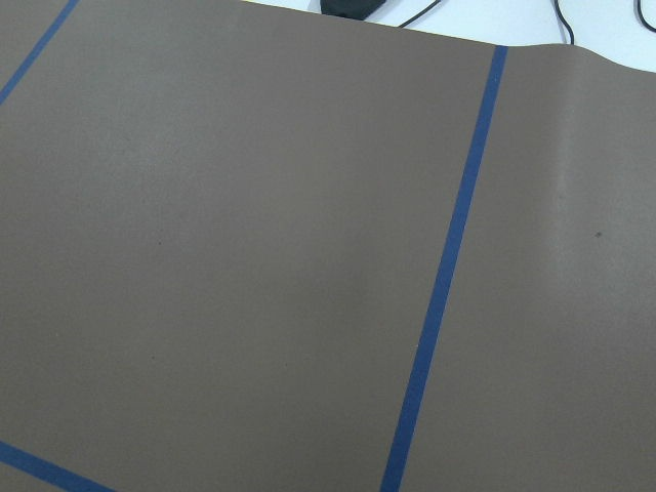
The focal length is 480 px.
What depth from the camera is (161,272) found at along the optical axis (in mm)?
332

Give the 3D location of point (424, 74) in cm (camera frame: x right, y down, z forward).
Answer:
(7.8, -14.0, 38.3)

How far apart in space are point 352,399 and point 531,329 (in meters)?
0.119

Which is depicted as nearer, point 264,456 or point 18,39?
point 264,456

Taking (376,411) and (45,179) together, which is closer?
(376,411)

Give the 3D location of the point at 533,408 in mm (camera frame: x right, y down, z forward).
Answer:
(119, 93, 276)

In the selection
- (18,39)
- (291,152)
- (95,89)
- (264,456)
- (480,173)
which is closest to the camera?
(264,456)

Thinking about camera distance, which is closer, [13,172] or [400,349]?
[400,349]

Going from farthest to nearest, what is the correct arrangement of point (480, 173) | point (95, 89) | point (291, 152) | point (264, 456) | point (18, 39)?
point (18, 39), point (95, 89), point (291, 152), point (480, 173), point (264, 456)

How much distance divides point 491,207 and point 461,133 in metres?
0.065

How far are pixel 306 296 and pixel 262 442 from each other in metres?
0.093

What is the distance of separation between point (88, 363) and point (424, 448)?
0.718 feet

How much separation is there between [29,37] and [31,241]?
0.726 feet

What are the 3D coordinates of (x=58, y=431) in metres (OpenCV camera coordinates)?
(-0.167, 0.114, 0.294)

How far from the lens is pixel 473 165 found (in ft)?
1.130

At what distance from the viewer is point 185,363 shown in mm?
305

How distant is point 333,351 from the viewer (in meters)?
0.300

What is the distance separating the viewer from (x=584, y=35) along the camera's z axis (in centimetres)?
52.1

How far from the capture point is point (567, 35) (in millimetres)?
523

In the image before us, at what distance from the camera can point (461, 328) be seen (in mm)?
298

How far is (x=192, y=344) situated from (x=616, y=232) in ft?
0.947

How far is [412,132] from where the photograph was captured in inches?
14.22

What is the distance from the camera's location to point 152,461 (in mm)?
282
